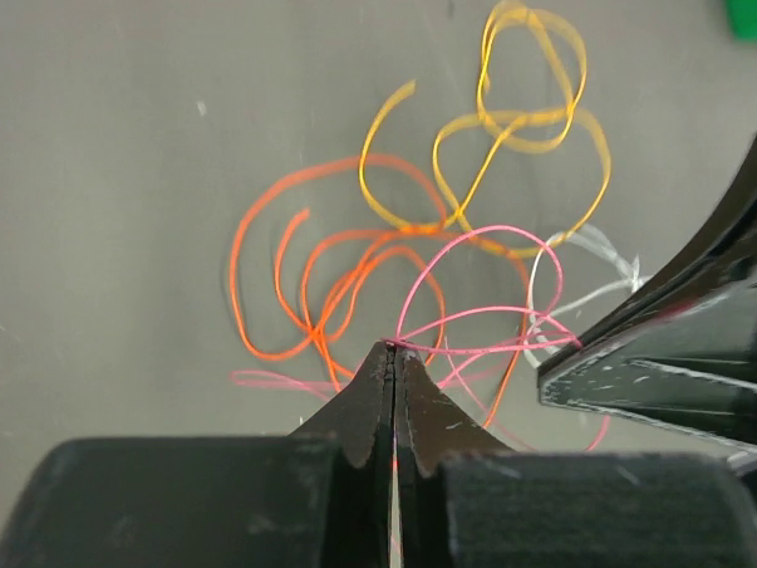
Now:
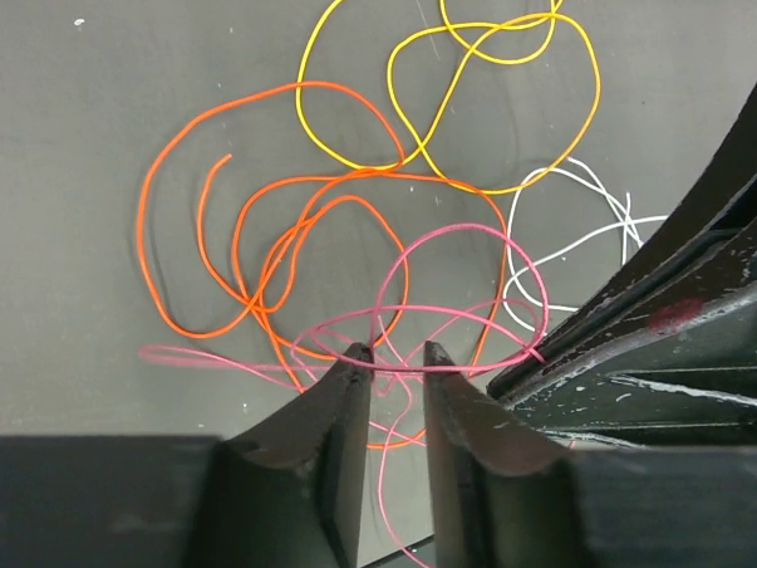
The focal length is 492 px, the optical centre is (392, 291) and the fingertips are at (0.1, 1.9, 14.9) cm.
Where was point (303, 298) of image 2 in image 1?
[357, 330]
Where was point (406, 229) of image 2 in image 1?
[444, 278]
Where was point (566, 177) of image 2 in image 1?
[582, 241]
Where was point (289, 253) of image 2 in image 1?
[349, 292]
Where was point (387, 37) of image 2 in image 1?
[435, 123]
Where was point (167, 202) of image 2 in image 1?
[253, 248]
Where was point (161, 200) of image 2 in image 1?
[248, 247]
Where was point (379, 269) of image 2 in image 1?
[421, 311]
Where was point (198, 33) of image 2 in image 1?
[288, 117]
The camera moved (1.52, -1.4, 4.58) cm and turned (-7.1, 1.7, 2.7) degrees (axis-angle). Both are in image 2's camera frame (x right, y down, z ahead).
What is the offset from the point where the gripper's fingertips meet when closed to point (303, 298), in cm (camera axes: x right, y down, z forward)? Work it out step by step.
Match in image 1: (357, 330)
Lens distortion: small
Corrected for the turn = (357, 330) rotated by (7.1, -1.7, -2.7) degrees = (343, 271)
Shift in x = 343 - 303 = 40 px
Pixels from centre = 343 - 392 = -49 px
Depth = (focal length * move right - pixels from centre * move ahead) / shift = (492 * 1.52 - (-49) * 4.58) / 40 = (747.84 - (-224.42)) / 40 = 972.26 / 40 = 24.3 cm
Right of the camera = (x - centre x) * depth / focal length = (303 - 392) * 24.3 / 492 = -4.4 cm
Down from the camera = (y - centre y) * depth / focal length = (298 - 291) * 24.3 / 492 = 0.3 cm
From the fingertips = (right, down, depth) - fingertips = (-4.4, 0.3, 24.3) - (0.1, 1.9, 14.9) = (-4.5, -1.6, 9.4) cm
Between the fingers? no
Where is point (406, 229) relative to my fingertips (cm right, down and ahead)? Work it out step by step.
Match in image 1: (444, 278)
Lens distortion: small
Corrected for the turn = (444, 278) rotated by (7.1, -1.7, -2.7) degrees = (428, 214)
Shift in x = 428 - 406 = 22 px
Pixels from centre = 428 - 392 = 36 px
Depth = (focal length * move right - pixels from centre * move ahead) / shift = (492 * 1.52 - 36 * 4.58) / 22 = (747.84 - 164.88) / 22 = 582.96 / 22 = 26.5 cm
Right of the camera = (x - centre x) * depth / focal length = (406 - 392) * 26.5 / 492 = 0.8 cm
Down from the camera = (y - centre y) * depth / focal length = (229 - 291) * 26.5 / 492 = -3.3 cm
From the fingertips = (right, down, depth) - fingertips = (0.8, -3.3, 26.5) - (0.1, 1.9, 14.9) = (0.7, -5.2, 11.6) cm
Between the fingers? no
